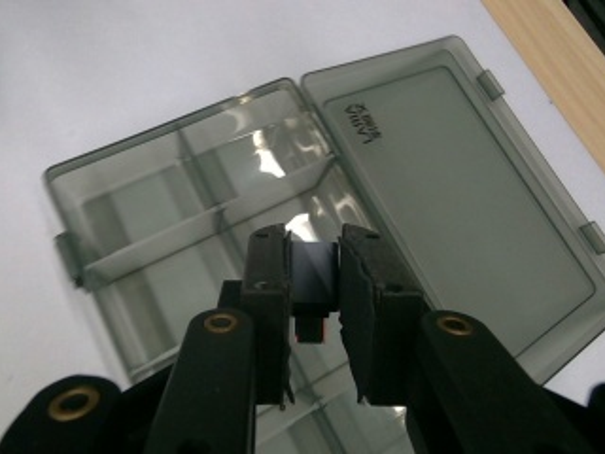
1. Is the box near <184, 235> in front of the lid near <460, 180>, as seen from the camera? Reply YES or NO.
YES
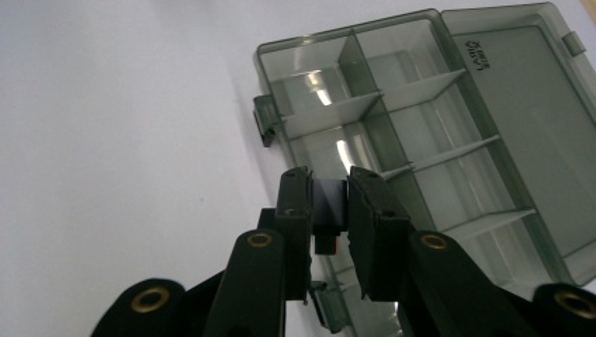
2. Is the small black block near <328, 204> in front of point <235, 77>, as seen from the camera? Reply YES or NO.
YES
